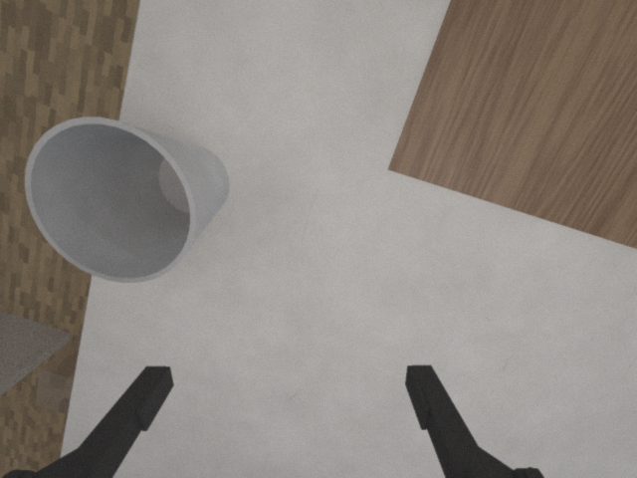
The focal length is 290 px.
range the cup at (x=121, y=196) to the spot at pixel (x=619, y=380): 50.6 cm.
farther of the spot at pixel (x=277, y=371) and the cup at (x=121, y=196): The spot at pixel (x=277, y=371).
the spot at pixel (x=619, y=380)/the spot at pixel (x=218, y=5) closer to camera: The spot at pixel (x=218, y=5).
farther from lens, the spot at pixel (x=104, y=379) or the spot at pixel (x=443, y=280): The spot at pixel (x=104, y=379).
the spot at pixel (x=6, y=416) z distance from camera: 158.0 cm.
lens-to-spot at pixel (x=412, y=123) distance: 23.0 cm.
